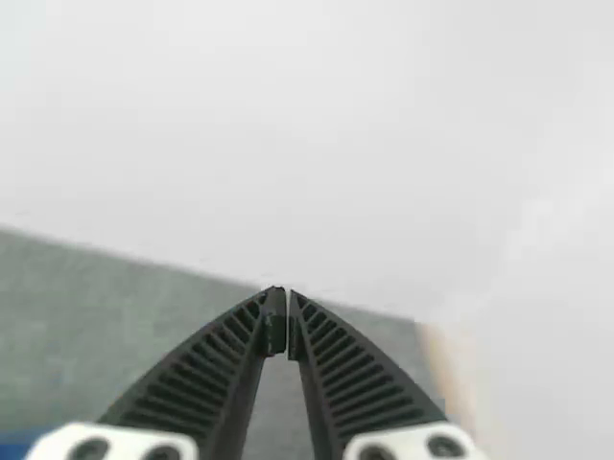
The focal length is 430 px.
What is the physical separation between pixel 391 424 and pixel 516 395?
525mm

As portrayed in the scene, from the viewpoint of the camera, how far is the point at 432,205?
0.501 metres

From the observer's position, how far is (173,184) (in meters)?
0.461

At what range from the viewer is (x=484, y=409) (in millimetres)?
570

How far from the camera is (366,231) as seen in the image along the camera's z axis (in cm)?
52.6

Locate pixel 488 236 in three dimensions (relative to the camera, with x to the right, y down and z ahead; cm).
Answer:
(21.3, 0.7, 53.6)

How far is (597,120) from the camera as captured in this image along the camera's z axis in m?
0.418

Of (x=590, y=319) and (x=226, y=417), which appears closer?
(x=226, y=417)

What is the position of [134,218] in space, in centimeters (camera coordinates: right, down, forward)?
(-20.3, -1.4, 48.5)

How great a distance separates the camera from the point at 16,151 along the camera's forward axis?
0.418m

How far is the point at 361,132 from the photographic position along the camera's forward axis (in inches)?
17.03

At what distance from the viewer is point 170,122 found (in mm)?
412

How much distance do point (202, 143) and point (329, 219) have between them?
168 mm

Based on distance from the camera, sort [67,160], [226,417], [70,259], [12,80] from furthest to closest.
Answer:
[70,259] > [67,160] > [12,80] > [226,417]

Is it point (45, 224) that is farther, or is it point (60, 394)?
point (45, 224)

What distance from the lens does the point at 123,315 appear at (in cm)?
47.1

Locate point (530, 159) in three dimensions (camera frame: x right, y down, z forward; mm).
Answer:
(225, -75, 457)

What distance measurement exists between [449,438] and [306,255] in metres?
0.473

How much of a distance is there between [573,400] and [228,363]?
1.599 ft

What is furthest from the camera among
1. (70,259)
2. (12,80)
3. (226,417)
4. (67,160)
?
(70,259)

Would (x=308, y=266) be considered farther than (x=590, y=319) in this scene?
Yes

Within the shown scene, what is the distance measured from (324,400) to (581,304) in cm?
46.3

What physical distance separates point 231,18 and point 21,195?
29.0 centimetres
